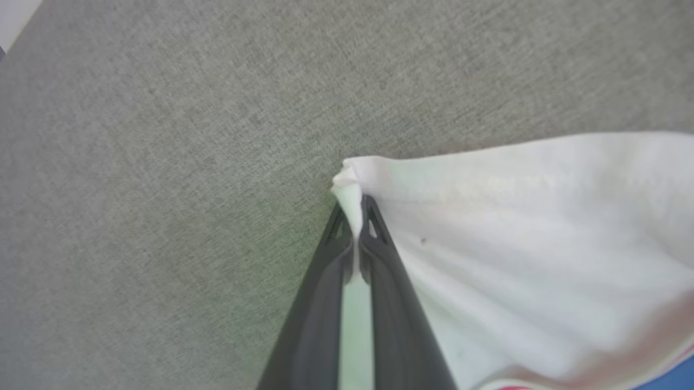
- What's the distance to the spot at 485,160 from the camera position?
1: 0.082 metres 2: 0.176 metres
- 1: 0.082 metres
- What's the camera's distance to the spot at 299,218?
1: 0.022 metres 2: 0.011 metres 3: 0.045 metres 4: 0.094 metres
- 4: 0.094 metres
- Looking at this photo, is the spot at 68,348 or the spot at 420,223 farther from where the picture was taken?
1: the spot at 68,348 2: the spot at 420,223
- 1: the spot at 68,348
